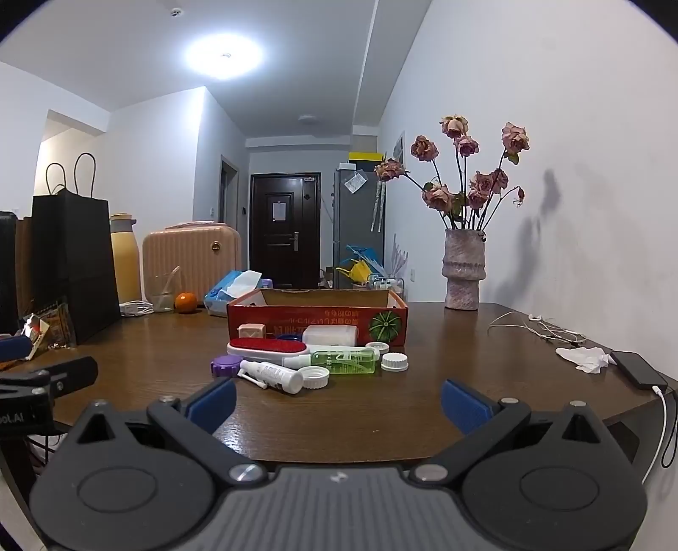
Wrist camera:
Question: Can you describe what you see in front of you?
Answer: A brown table holds a red box with small bottles and caps in front of it, along with a vase of flowers, a black bag and a pink suitcase, with a dark door at the far end of the room.

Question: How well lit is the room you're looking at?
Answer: Brightly lit by a ceiling light.

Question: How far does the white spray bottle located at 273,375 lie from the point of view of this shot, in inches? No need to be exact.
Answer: 14 inches

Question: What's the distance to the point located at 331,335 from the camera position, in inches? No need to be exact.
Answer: 19 inches

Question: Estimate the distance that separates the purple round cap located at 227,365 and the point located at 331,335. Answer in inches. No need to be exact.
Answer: 7 inches

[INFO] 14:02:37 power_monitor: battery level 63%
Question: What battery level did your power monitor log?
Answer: The power monitor logged a battery level of 63%.

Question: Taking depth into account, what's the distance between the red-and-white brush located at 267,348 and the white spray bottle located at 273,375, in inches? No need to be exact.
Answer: 3 inches

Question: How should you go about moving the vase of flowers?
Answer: Grip the vase firmly around its body, keep it upright and move slowly so the flowers aren't knocked.

